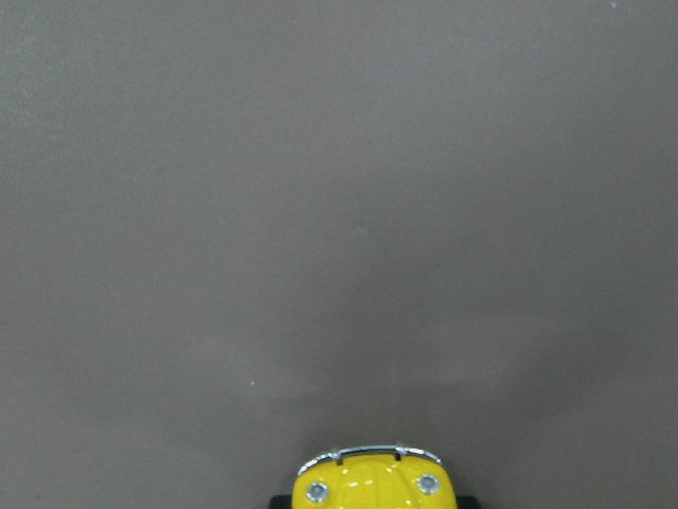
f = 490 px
- Would you say the surface at [293, 67] is behind the surface at [381, 483], depth-wise, from the camera's view? Reply YES or NO.
- YES
- Quick check: how far is the surface at [381, 483] from the surface at [145, 171]?
- Estimated: 12.4 centimeters.
- What depth does the camera see the surface at [259, 286] at?
- About 16.7 centimeters from the camera.
- How far do you reckon the surface at [259, 286] is from the surface at [293, 67]?
- Roughly 7.8 centimeters.
- I want to know how far the surface at [535, 142] is from the camera.
- That's 17.8 centimeters.
- How far off is the surface at [145, 171] from whoever took this picture?
- Approximately 16.7 centimeters.
